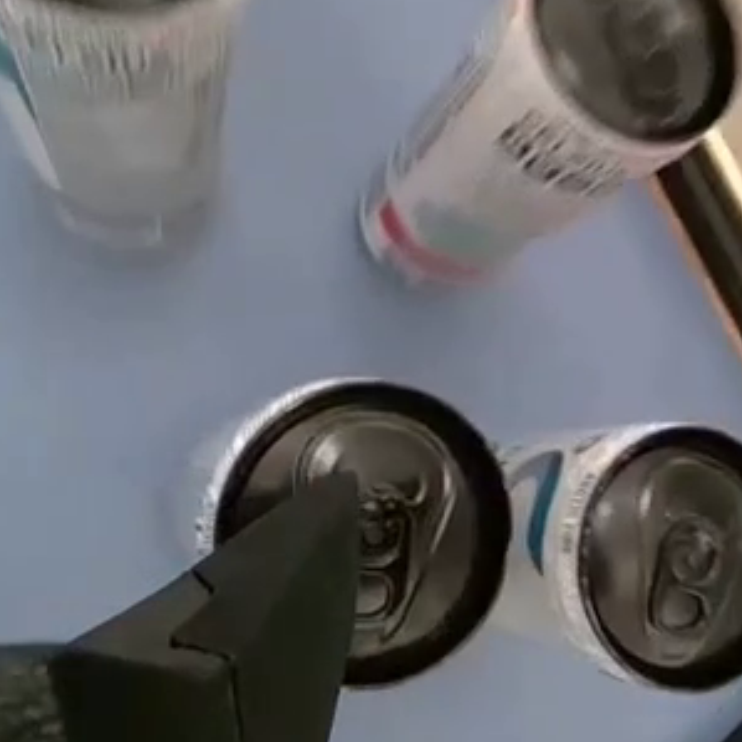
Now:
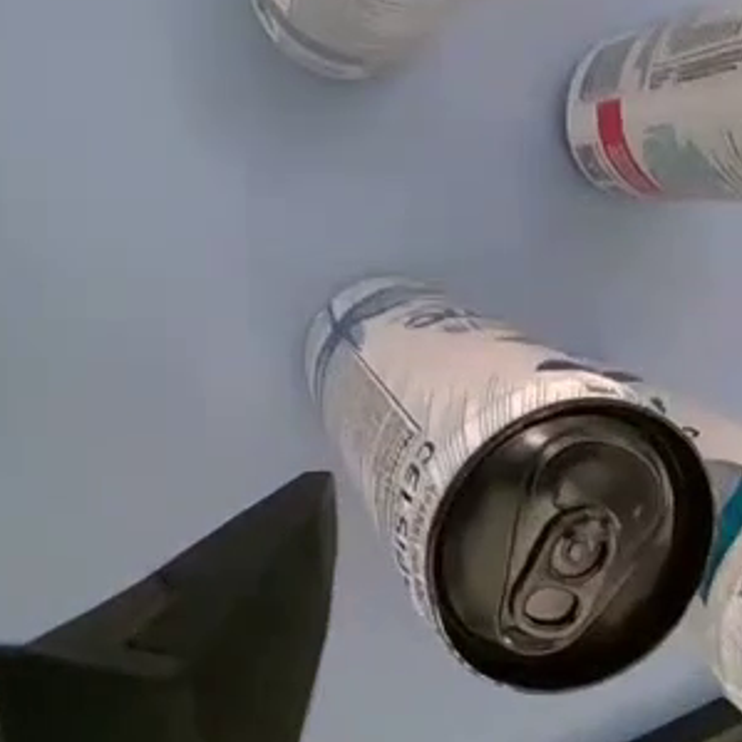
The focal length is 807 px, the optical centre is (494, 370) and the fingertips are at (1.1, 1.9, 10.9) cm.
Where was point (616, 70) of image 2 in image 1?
[383, 179]
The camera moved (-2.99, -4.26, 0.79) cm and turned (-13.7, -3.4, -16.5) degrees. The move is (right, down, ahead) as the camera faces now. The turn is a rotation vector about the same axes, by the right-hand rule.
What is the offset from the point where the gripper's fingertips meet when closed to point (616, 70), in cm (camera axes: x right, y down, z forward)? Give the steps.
In image 1: (383, 179)
Lens distortion: small
Corrected for the turn = (383, 179) rotated by (13.7, 3.4, 16.5) degrees = (516, -57)
Shift in y = -57 - 70 = -127 px
Pixels from centre = -57 - 370 = -427 px
Depth = (focal length * move down - pixels from centre * move ahead) / shift = (807 * (-4.26) - (-427) * 0.79) / (-127) = (-3437.82 - (-337.33)) / (-127) = -3100.49 / (-127) = 24.4 cm
Right of the camera = (x - centre x) * depth / focal length = (616 - 494) * 24.4 / 807 = 3.7 cm
Down from the camera = (y - centre y) * depth / focal length = (70 - 370) * 24.4 / 807 = -9.1 cm
Offset = (right, down, depth) - fingertips = (3.7, -9.1, 24.4) - (1.1, 1.9, 10.9) = (2.6, -11.0, 13.5) cm
Between the fingers? no
